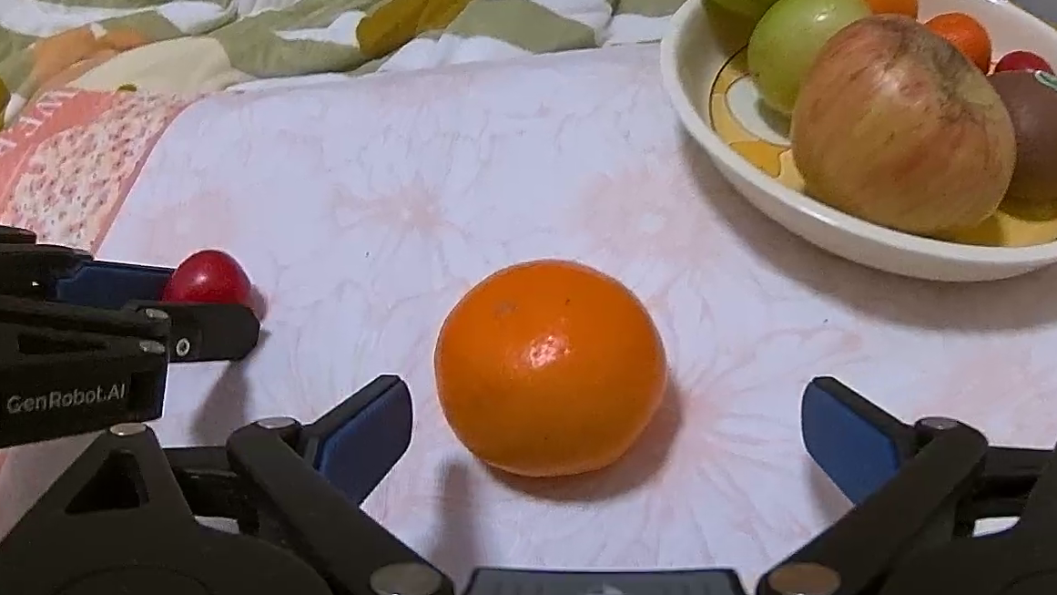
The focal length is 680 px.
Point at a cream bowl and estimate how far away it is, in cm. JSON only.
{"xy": [909, 246], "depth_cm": 17.5}
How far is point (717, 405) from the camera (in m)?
0.184
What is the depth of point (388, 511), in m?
0.165
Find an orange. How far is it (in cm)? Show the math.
Location: (550, 367)
Endpoints: (437, 397), (663, 342)
Apparent size = sqrt((663 - 437)**2 + (397 - 342)**2) = 233 px
Actual size ~ 5.7 cm
Distance from the camera = focal length * actual size / apparent size = 680 * 5.7 / 233 = 16.6 cm
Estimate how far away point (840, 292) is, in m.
0.209
